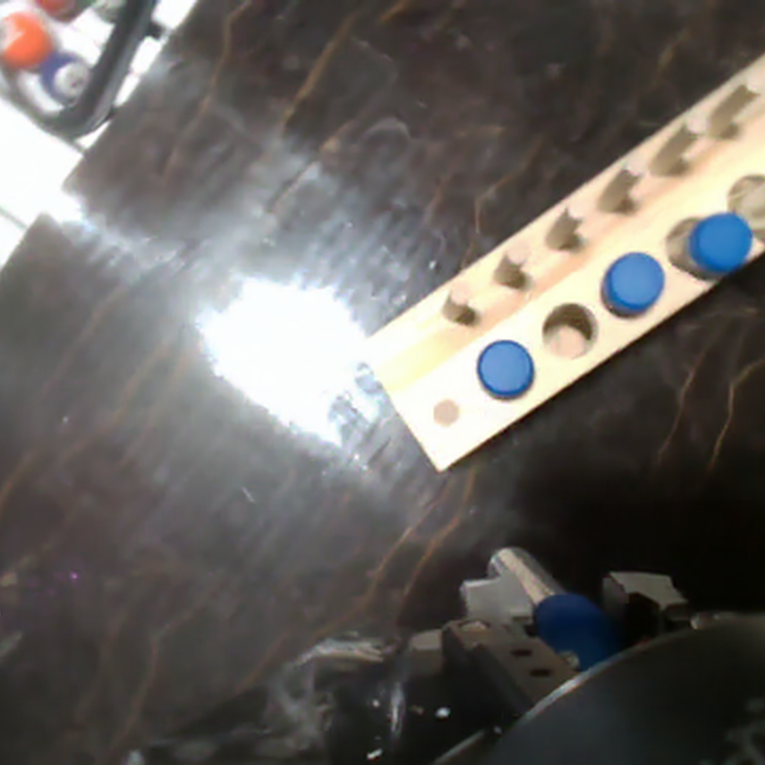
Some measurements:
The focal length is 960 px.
Is the blue cap at <502, 362> slimmer than 0.0081 m? (Y/N)
Answer: N
Holding the camera still, in which sideways direction must the blue cap at <502, 362> be moved to be centred in the image?
Answer: left
